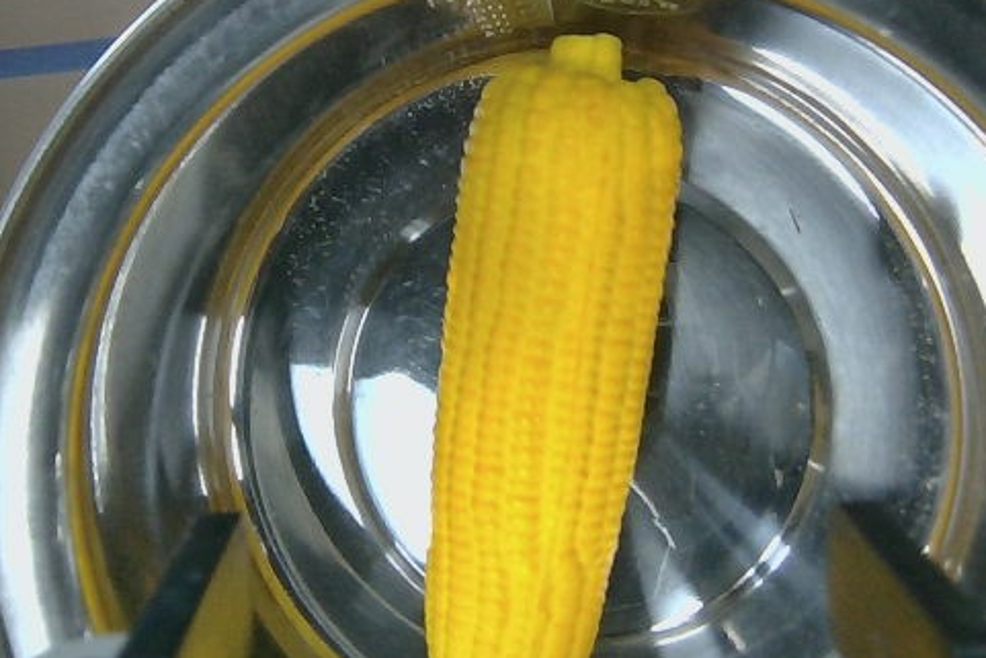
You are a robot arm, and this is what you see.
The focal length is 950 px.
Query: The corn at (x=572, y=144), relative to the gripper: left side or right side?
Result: Right, I think.
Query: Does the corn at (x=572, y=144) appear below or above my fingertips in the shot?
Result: In the shot, the corn at (x=572, y=144) is above the fingertips.
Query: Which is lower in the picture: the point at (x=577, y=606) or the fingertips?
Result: The point at (x=577, y=606) is lower in the picture.
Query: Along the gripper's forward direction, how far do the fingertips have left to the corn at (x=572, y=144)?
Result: About 65 millimetres along the axis.
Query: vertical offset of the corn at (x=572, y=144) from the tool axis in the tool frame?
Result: Shift 61 millimetres up.
